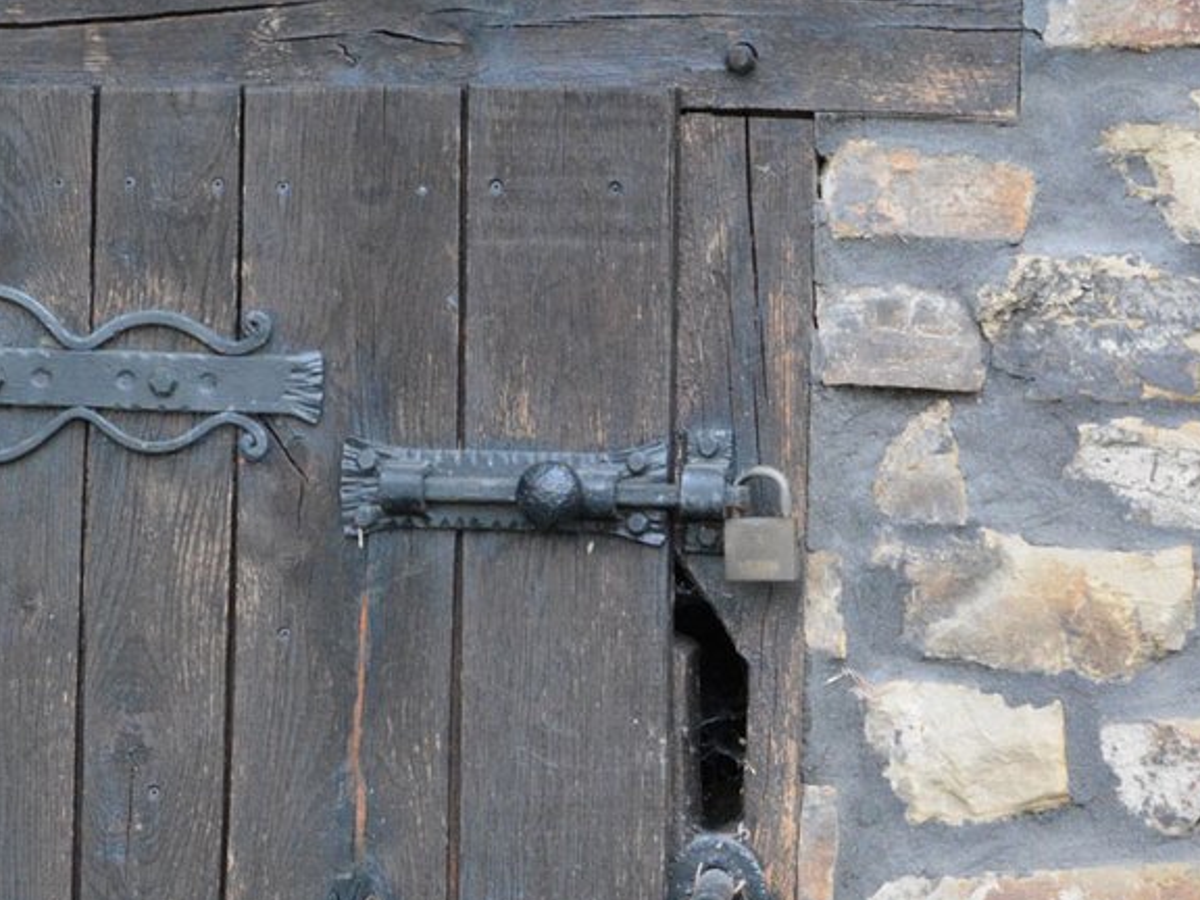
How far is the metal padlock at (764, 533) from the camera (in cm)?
503.5
